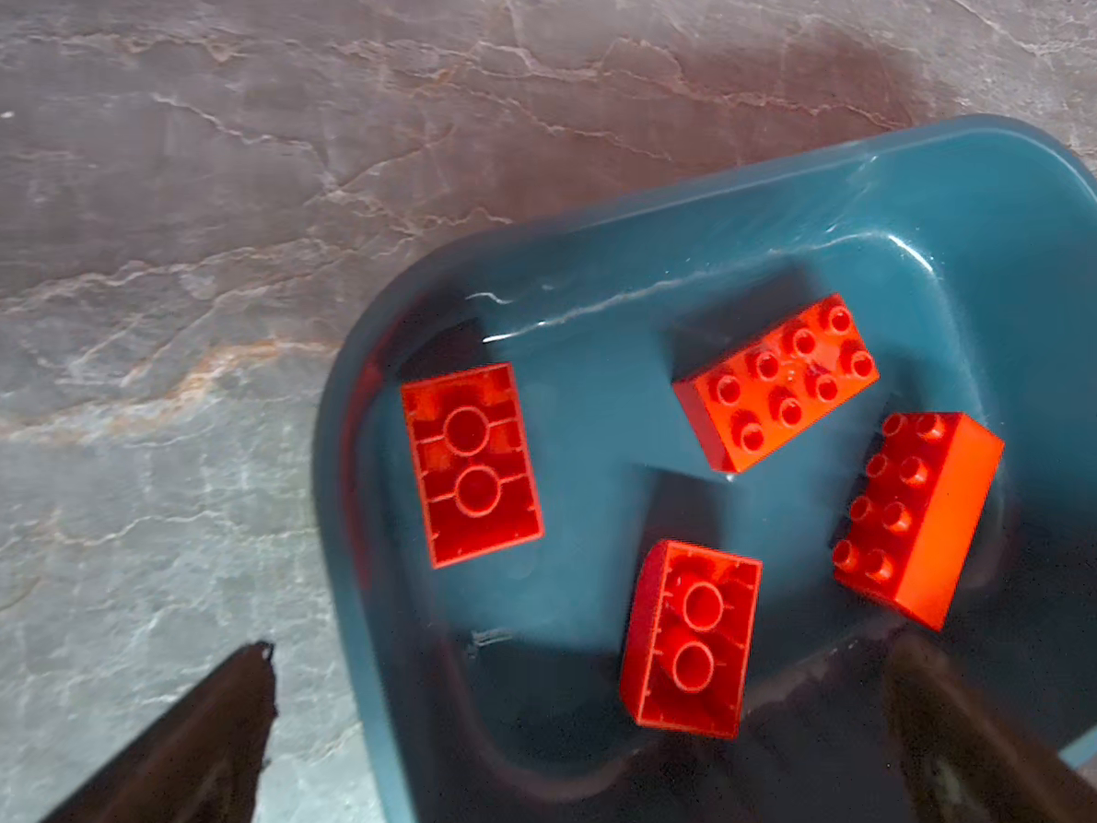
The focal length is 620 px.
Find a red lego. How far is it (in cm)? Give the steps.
Pixel: (687, 646)
Edges: (628, 629), (750, 647)
Apparent span = √((750 - 628)² + (647 - 629)²) = 123 px
Real span ≈ 3.7 cm
Distance from the camera = focal length × real span / apparent span = 620 × 3.7 / 123 = 18.7 cm
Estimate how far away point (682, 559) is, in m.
0.19
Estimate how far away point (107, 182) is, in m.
0.19
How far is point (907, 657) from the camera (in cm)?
8.9
